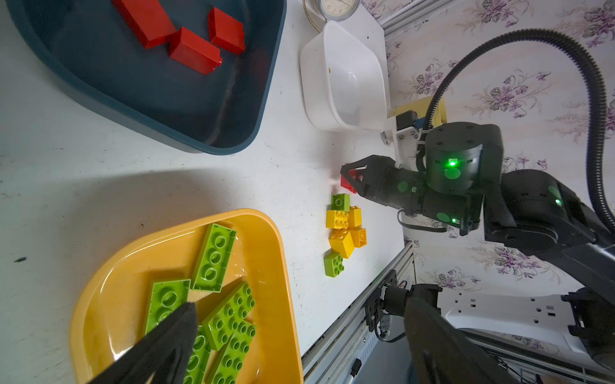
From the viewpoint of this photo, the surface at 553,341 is 34 centimetres away.
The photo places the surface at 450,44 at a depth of 68 centimetres.
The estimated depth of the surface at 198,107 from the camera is 24 centimetres.
